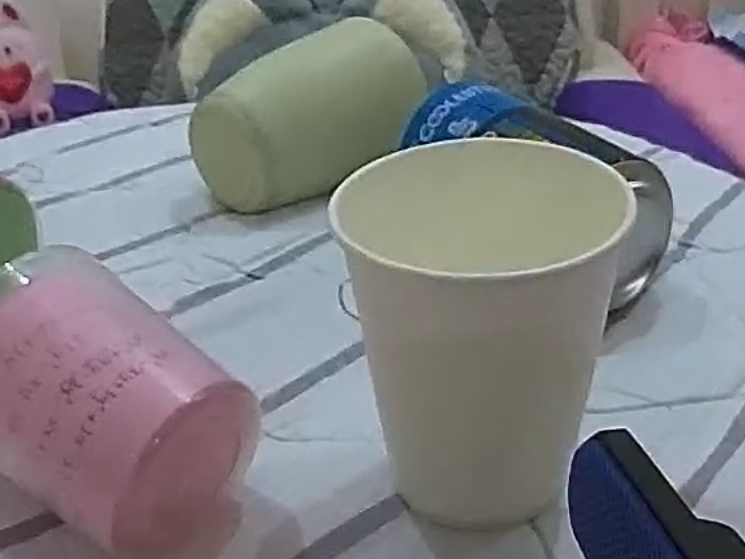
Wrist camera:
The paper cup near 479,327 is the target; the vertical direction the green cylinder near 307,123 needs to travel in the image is down.
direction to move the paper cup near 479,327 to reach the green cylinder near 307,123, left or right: left
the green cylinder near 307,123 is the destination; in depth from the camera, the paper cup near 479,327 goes farther
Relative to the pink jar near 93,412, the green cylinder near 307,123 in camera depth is farther.
